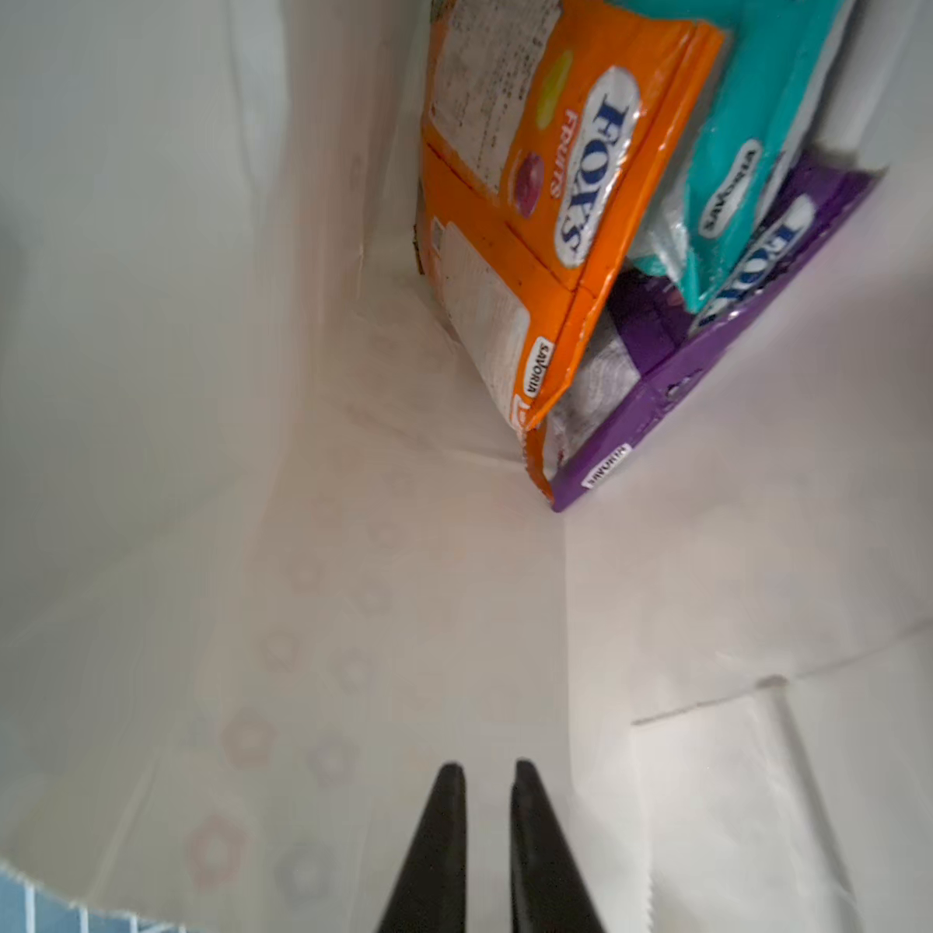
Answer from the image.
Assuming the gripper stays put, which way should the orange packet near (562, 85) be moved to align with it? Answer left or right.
left
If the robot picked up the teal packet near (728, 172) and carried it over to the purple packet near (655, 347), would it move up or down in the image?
down
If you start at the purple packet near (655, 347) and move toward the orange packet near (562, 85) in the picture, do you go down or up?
up
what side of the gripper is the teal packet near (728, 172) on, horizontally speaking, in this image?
right
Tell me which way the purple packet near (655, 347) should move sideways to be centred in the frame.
left
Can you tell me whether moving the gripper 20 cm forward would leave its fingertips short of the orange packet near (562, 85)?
no
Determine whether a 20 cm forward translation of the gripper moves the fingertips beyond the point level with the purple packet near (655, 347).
yes
